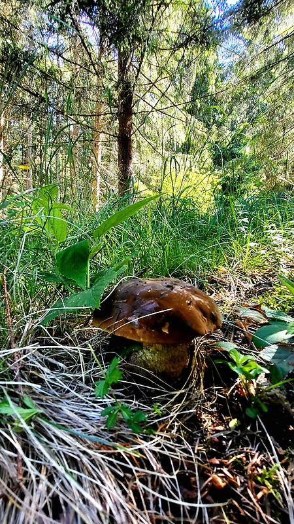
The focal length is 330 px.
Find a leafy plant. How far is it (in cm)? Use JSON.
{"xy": [80, 267], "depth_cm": 34.4}
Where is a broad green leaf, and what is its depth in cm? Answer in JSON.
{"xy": [81, 298], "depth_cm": 32.6}
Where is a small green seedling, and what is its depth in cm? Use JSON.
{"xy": [117, 405], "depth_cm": 27.3}
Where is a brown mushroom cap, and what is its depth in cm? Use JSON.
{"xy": [157, 311], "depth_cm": 30.5}
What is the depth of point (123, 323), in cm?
31.3
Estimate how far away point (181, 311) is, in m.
0.304
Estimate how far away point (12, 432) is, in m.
0.231
